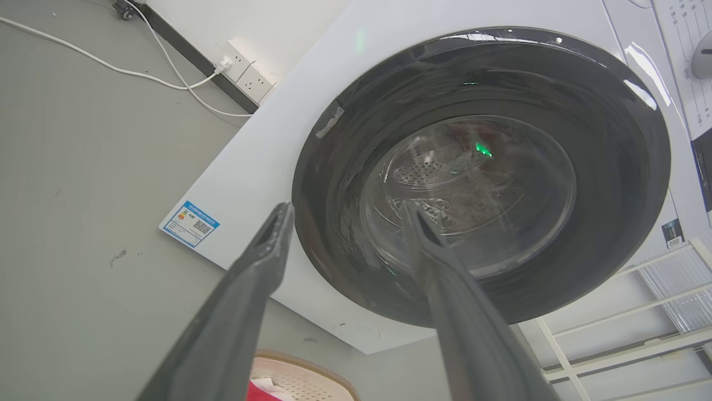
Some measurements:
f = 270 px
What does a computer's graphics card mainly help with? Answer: Rendering images and video
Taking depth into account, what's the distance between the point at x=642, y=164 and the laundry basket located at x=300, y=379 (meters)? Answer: 0.607 m
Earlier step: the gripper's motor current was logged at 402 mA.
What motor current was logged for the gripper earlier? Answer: 402 mA
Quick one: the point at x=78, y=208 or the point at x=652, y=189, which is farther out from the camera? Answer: the point at x=78, y=208
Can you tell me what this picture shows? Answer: A gripper's two dark fingers reach toward a white front-loading washing machine with a round dark door, with a wall outlet, cables and a pinkish container around it on a grey floor.
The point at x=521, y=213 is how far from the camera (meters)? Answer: 0.437 m
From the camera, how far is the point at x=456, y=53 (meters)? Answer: 0.267 m
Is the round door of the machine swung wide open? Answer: No, it's closed
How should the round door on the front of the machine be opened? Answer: Gently, pulling from its edge
